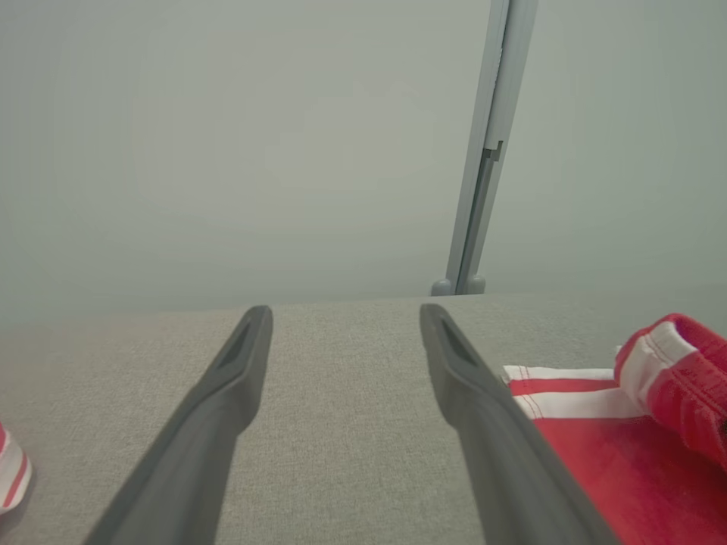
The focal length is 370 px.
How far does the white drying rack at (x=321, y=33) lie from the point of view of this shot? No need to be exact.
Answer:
The camera can't see the white drying rack from here.
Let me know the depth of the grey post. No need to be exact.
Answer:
Close to 671 millimeters.
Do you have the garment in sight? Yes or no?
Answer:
yes
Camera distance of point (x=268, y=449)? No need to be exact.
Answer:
232 millimeters or so.
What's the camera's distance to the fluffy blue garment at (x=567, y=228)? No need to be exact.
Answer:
I don't see a fluffy blue garment.
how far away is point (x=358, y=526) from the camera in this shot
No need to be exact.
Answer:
Its depth is about 191 millimeters.
